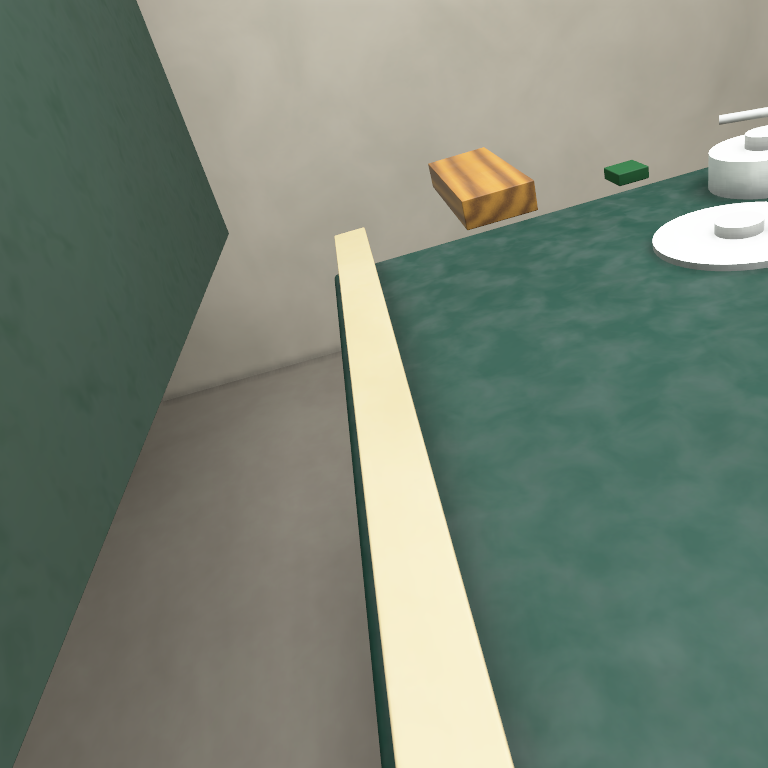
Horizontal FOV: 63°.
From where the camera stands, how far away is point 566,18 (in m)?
1.933

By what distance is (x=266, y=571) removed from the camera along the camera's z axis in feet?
4.943

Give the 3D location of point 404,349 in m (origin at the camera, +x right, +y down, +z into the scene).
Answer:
(0.024, -0.040, 0.727)

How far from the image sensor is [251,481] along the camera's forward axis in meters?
1.837

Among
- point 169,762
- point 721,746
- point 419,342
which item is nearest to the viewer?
point 721,746

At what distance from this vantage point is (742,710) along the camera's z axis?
0.310 meters

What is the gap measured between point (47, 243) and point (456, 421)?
18.03 inches

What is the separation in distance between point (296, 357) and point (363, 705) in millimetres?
1471

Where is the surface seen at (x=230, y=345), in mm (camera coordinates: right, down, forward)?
(-581, -146, 2357)

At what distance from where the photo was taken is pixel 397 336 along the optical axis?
76.0 cm

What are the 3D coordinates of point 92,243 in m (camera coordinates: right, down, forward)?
(-0.351, -0.169, 0.749)

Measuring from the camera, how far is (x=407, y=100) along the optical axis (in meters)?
2.002

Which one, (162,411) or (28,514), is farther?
(162,411)

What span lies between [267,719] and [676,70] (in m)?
2.212

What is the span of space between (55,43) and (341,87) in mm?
1293

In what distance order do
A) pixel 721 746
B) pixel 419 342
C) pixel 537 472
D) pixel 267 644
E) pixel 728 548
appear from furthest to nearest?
1. pixel 267 644
2. pixel 419 342
3. pixel 537 472
4. pixel 728 548
5. pixel 721 746

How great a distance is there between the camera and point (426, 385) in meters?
0.647

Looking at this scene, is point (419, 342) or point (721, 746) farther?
point (419, 342)

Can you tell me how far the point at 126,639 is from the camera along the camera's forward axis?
1438 millimetres

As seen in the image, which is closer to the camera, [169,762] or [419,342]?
[419,342]

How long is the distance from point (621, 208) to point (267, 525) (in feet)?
3.835

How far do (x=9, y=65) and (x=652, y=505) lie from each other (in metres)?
0.766

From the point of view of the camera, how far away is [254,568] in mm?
1526
